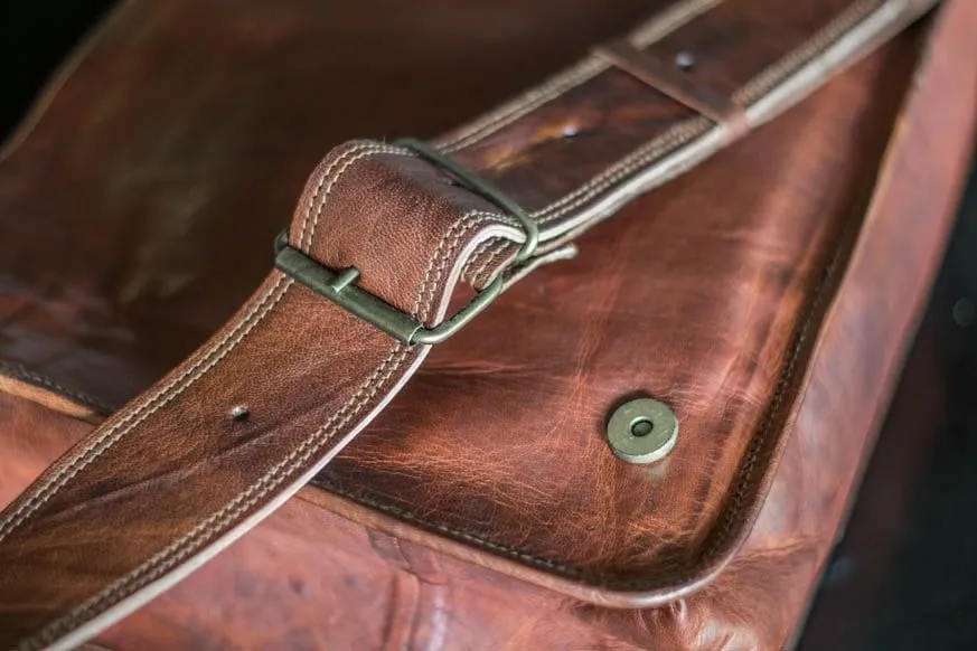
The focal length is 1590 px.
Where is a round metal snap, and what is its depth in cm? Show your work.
Location: (642, 431)
Edge pixels: (608, 440), (677, 422)
Size in the image = √((677 − 608)² + (440 − 422)²) = 71 px
Real size ≈ 1.6 cm
Depth = focal length × real size ÷ size in the image = 1590 × 1.6 ÷ 71 = 35.8 cm
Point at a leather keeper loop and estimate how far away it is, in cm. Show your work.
Location: (676, 85)
Edge pixels: (601, 45), (749, 128)
Size in the image = √((749 − 601)² + (128 − 45)²) = 170 px
Real size ≈ 4.5 cm
Depth = focal length × real size ÷ size in the image = 1590 × 4.5 ÷ 170 = 42.1 cm
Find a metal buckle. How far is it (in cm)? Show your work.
Location: (381, 307)
Edge pixels: (322, 295), (533, 222)
Size in the image = √((533 − 322)² + (295 − 222)²) = 223 px
Real size ≈ 5.1 cm
Depth = focal length × real size ÷ size in the image = 1590 × 5.1 ÷ 223 = 36.4 cm
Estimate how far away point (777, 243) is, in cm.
40.0
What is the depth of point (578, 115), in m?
0.413
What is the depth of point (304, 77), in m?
0.474
